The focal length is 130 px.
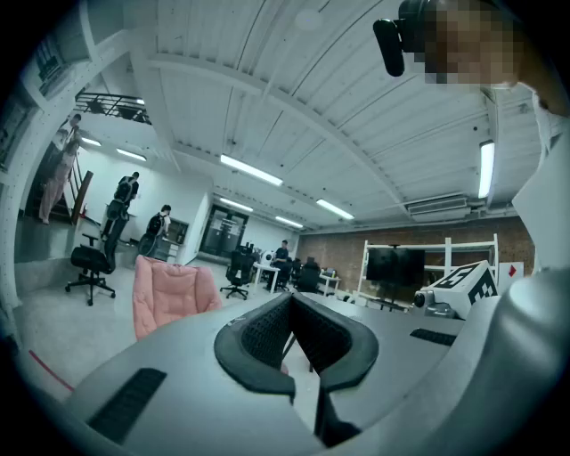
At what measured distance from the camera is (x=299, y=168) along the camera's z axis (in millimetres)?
2656

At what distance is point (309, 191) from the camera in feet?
11.525

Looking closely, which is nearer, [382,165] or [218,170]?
[382,165]

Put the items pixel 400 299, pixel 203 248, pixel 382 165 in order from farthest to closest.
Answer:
pixel 203 248
pixel 400 299
pixel 382 165

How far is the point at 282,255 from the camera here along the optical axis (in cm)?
410.7

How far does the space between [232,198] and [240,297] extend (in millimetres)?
3451

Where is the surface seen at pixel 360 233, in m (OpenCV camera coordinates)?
(2.493, 0.236, 4.382)

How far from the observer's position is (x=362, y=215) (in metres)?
3.948

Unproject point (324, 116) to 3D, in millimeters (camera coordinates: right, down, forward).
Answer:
(462, -1424, 1418)

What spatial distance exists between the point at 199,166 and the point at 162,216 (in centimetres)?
176.1

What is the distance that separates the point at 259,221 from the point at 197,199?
2.373 meters

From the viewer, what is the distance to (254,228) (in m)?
5.083

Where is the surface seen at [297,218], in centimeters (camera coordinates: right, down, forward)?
(35.2, -34.8, 557.0)

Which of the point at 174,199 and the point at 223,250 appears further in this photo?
the point at 223,250

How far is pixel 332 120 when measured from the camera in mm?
1445

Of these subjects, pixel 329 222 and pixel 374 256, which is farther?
pixel 329 222

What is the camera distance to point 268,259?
3.666 m

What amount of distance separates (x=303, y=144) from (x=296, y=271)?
4399 millimetres

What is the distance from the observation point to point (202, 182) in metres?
3.636

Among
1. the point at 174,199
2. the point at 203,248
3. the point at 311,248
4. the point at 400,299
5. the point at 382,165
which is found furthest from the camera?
the point at 311,248

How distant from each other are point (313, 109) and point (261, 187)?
108.25 inches

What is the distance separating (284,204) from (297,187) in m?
1.417

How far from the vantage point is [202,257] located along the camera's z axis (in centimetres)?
468.1
